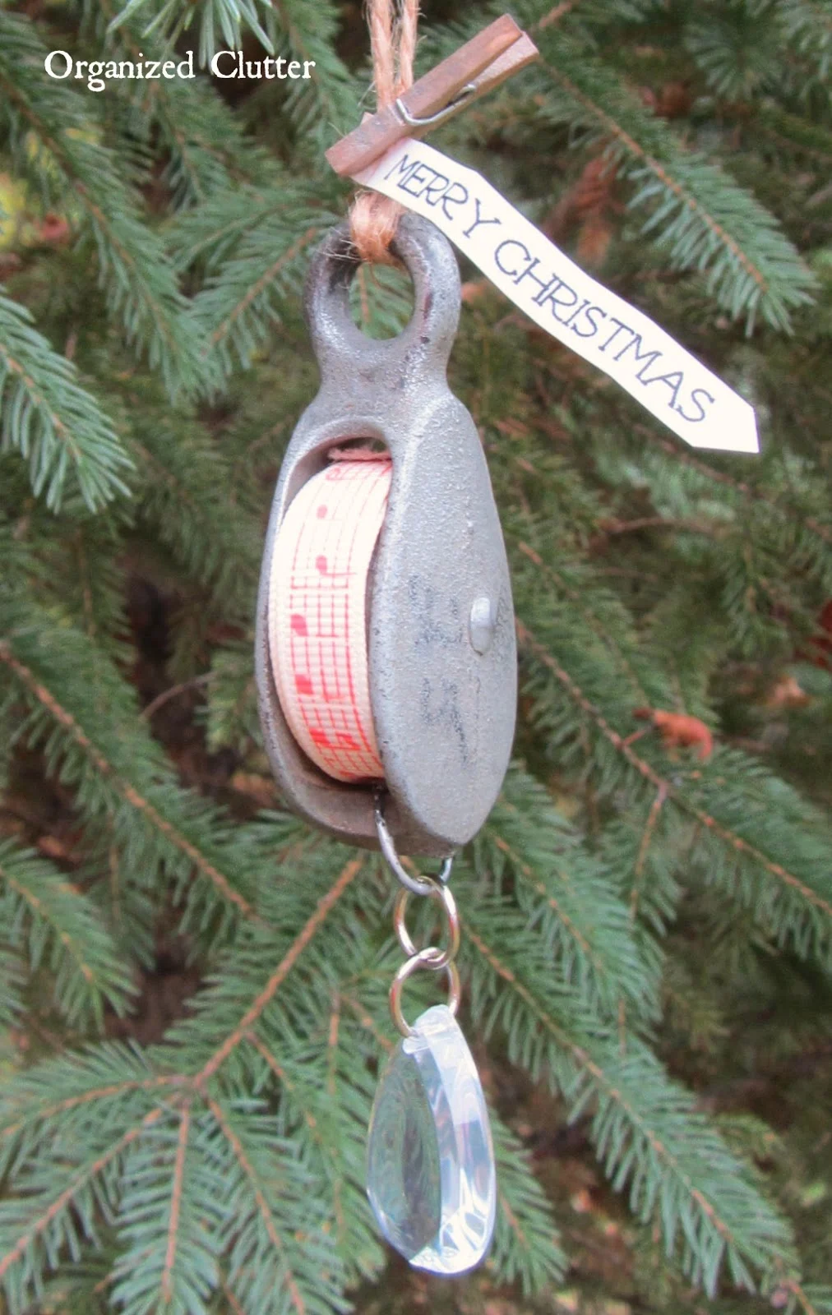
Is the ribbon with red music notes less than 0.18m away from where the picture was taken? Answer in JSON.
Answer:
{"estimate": false}
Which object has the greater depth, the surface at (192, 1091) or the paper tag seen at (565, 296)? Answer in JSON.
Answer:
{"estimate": "surface at (192, 1091)"}
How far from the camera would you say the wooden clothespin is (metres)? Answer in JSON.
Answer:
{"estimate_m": 0.272}
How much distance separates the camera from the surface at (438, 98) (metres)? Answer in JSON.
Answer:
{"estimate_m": 0.272}
